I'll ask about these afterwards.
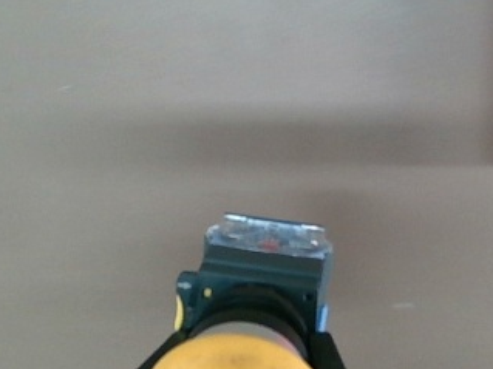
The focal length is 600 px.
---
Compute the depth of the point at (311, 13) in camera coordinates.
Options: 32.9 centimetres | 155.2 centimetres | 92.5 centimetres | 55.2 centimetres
32.9 centimetres
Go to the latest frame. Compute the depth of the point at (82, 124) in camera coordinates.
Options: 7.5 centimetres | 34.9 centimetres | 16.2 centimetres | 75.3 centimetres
34.9 centimetres
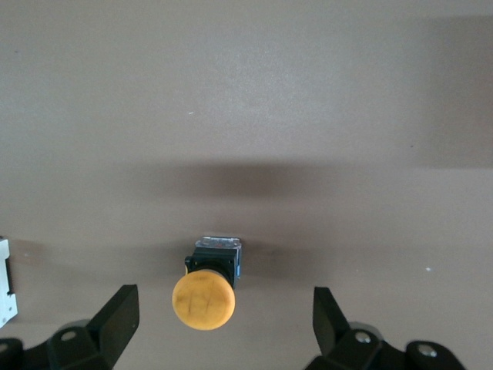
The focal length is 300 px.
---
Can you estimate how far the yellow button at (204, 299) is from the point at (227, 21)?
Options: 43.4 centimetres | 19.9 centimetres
19.9 centimetres
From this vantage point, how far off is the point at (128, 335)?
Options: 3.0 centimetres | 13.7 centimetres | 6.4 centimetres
13.7 centimetres
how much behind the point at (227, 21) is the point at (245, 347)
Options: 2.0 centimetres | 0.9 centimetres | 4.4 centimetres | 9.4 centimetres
4.4 centimetres
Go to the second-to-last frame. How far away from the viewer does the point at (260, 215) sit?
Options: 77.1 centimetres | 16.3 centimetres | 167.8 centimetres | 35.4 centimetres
35.4 centimetres
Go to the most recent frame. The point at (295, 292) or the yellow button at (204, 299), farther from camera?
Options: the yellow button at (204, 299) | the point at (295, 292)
the point at (295, 292)
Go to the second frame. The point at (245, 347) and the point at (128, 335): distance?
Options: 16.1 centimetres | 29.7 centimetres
16.1 centimetres
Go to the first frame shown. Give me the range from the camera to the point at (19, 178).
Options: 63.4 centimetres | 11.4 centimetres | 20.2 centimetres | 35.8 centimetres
35.8 centimetres
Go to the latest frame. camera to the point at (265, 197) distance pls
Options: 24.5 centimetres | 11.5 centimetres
24.5 centimetres
